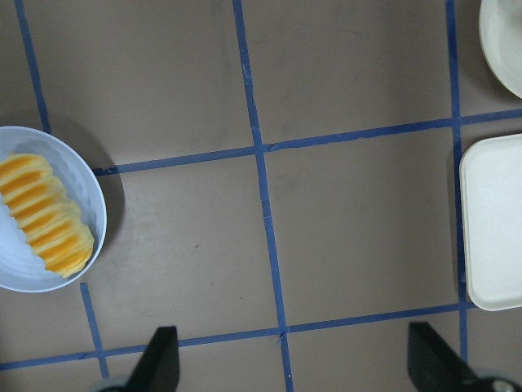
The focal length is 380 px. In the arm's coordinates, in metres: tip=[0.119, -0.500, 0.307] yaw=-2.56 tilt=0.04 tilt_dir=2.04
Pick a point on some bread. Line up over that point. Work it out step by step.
Bread: pixel (45, 215)
Going straight down, the gripper lands at: (274, 209)
Gap right in the picture ≈ -0.259 m
Gap up in the picture ≈ 0.006 m
Picture right, in the arm's axes = (cos(yaw), sin(yaw)) = (cos(-2.56), sin(-2.56)) = (-0.836, -0.549)
Picture up, in the arm's axes = (-sin(yaw), cos(yaw)) = (0.549, -0.836)
Move = gap right × picture right + gap up × picture up = -0.259 × (-0.836, -0.549) + 0.006 × (0.549, -0.836) = (0.220, 0.137) m
New position = tip + move = (0.119, -0.500) + (0.220, 0.137) = (0.339, -0.363) m
Distance to move = √(0.220² + 0.137²) = 0.259 m
Lined up before the move (within 0.02 m)? 0.259 ≥ 0.02, so no
